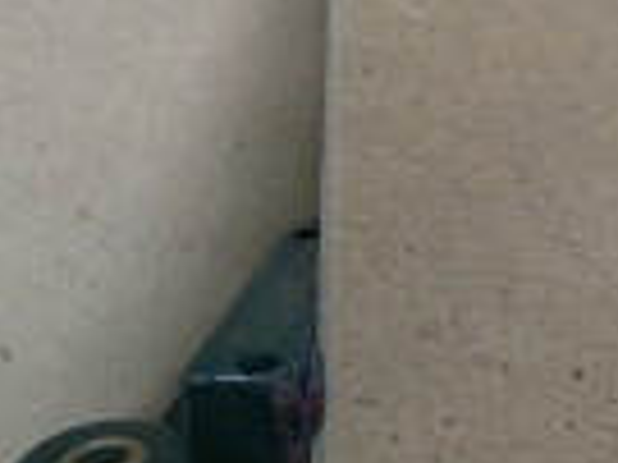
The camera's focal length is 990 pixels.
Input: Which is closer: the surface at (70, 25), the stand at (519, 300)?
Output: That's the stand at (519, 300).
